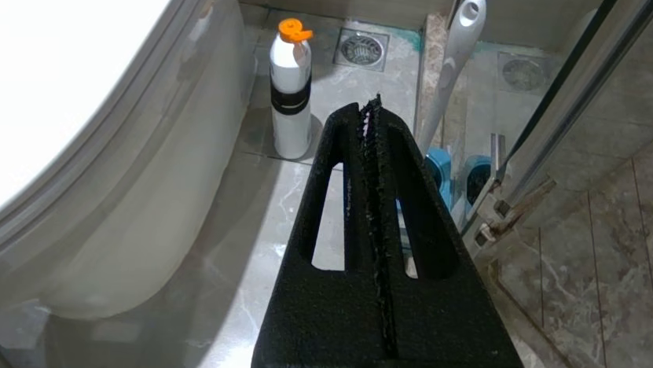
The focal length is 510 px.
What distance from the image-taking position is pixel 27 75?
0.36 metres

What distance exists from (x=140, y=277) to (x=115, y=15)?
0.37 m

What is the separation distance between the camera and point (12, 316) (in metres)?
0.70

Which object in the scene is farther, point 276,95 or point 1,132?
point 276,95

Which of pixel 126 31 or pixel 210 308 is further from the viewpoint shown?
pixel 210 308

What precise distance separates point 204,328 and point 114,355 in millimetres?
122

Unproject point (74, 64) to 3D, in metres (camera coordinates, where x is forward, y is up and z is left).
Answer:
(0.372, 0.091, 0.194)

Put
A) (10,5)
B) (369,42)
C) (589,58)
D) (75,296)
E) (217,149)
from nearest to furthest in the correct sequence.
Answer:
(589,58) → (10,5) → (75,296) → (217,149) → (369,42)

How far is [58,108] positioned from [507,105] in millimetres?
392

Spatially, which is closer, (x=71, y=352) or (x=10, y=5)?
(x=10, y=5)

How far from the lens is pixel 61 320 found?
0.70 meters

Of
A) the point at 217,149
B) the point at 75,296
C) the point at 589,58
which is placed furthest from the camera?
the point at 217,149

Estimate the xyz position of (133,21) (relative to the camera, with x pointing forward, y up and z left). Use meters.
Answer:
(0.397, 0.132, 0.159)

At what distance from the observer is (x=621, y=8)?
28.0cm

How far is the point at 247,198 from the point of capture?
0.80 meters

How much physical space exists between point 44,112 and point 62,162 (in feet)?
0.13

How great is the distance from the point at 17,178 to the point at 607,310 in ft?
2.42

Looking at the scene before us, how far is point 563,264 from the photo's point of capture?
2.488 feet

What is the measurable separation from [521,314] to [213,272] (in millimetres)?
438

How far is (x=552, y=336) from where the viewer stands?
27.54 inches

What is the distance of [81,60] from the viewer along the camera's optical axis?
14.70 inches

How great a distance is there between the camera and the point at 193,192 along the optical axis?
2.367 feet

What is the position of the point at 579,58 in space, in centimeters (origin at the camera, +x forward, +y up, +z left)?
(32.4, 8.1, -16.2)
